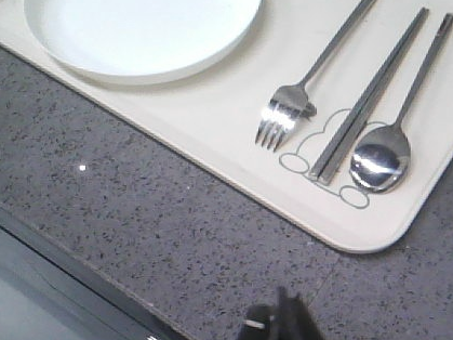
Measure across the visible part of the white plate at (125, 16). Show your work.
Actual size: about 17.2 cm
Edges: (26, 17), (253, 17)
Size in pixels = 253 - 26 = 227 px
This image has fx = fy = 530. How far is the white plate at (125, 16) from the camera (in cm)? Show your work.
Distance from the camera = focal length * actual size / size in pixels = 530 * 17.2 / 227 = 40.2 cm
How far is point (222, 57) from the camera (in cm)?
39.5
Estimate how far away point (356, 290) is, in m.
0.31
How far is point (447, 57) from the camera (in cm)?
40.8
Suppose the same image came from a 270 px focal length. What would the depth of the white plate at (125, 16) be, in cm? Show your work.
Distance from the camera = focal length * actual size / size in pixels = 270 * 17.2 / 227 = 20.5 cm
